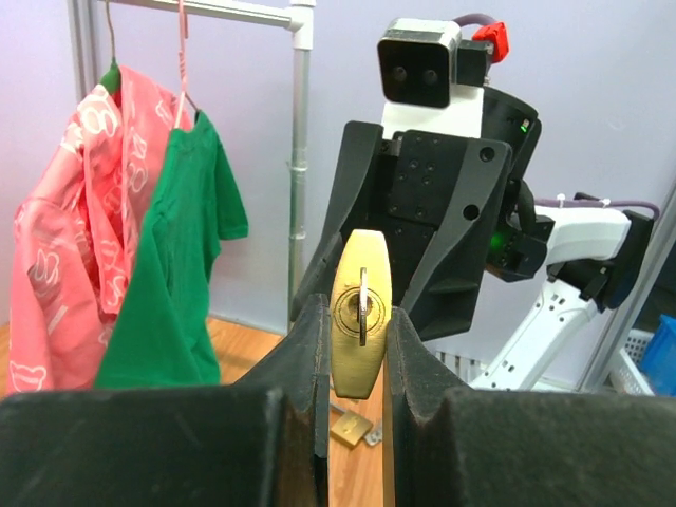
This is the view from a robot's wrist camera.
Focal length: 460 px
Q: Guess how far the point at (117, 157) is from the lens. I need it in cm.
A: 47.6 centimetres
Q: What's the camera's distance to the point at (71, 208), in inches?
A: 16.5 inches
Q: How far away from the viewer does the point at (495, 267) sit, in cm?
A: 35.1 centimetres
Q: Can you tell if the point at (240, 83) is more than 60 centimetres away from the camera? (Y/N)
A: Y
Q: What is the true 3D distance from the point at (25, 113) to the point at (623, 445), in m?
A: 0.927 metres
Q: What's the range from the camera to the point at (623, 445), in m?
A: 0.031 metres
